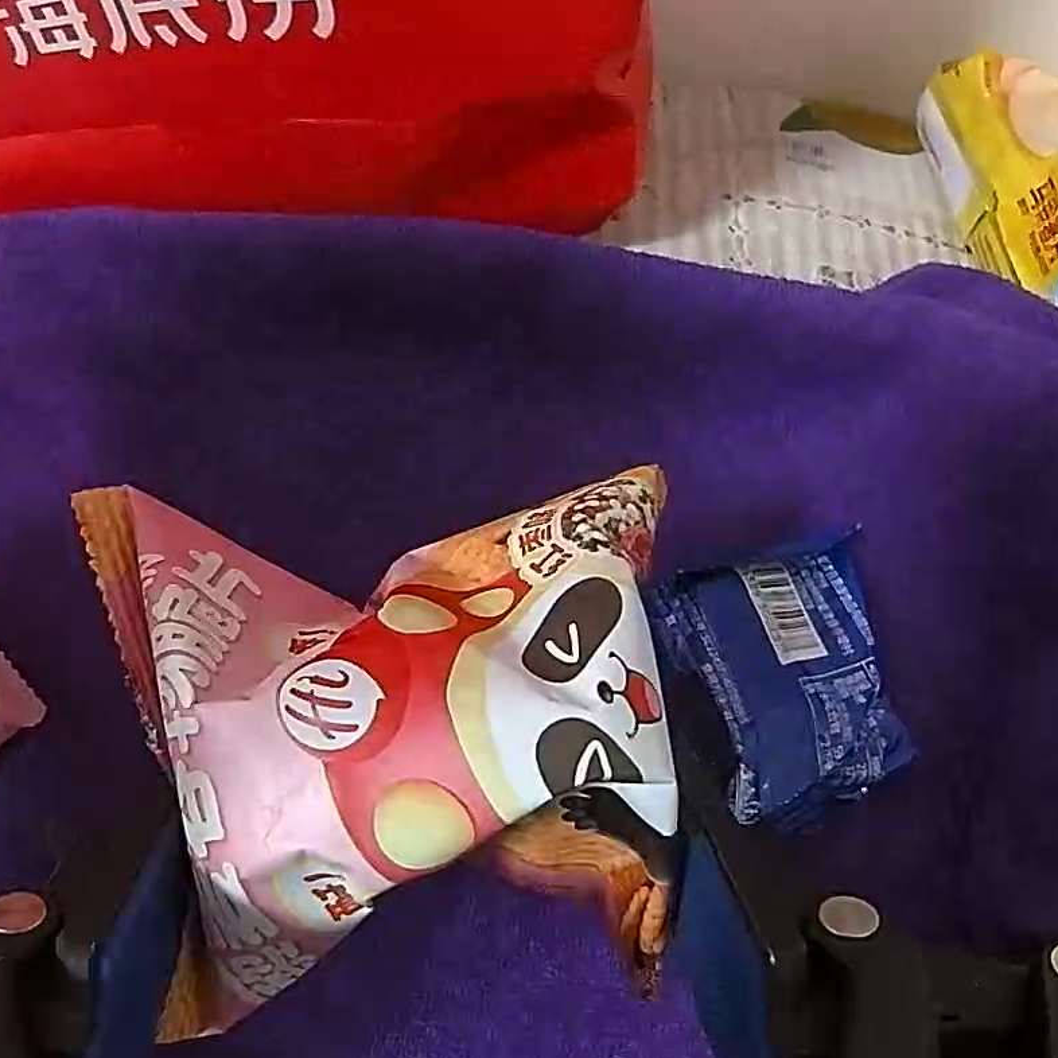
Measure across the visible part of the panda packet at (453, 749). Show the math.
True size: about 5.8 cm
Edge pixels: (161, 761), (669, 741)
Size in pixels = sqrt((669 - 161)^2 + (761 - 741)^2) = 508 px
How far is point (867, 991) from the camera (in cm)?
6.1
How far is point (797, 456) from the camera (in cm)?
17.3
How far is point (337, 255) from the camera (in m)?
0.185
